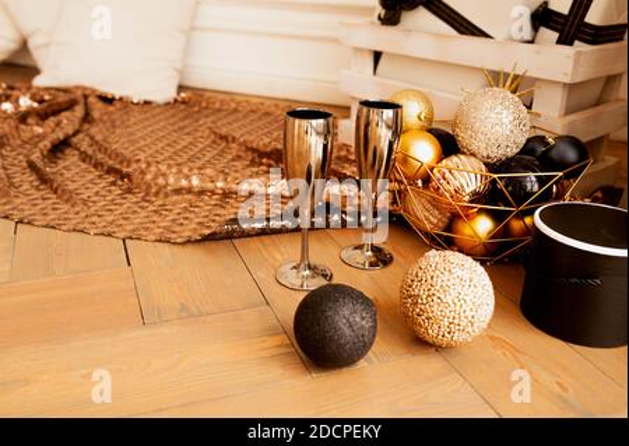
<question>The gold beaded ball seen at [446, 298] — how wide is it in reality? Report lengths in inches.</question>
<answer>4.0in</answer>
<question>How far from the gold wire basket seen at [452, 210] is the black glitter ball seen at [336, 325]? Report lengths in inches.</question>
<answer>11.9in</answer>
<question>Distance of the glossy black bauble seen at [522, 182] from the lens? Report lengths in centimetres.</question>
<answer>116.9cm</answer>
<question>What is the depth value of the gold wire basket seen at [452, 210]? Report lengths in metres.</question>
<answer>1.198m</answer>
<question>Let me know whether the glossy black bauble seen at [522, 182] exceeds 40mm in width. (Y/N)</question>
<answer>Y</answer>
